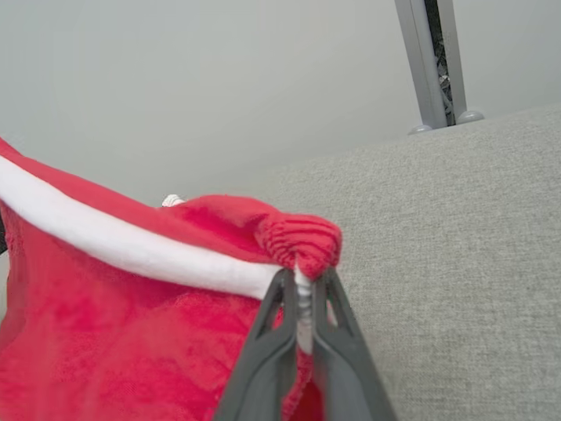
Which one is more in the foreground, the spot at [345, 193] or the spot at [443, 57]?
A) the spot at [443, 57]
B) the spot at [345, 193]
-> B
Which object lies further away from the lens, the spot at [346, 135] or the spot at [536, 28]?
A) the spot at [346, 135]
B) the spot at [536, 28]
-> A
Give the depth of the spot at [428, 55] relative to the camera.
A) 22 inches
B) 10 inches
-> A
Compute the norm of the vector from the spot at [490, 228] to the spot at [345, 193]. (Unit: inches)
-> 4 inches
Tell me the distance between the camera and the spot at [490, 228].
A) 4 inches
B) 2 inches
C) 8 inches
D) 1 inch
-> C
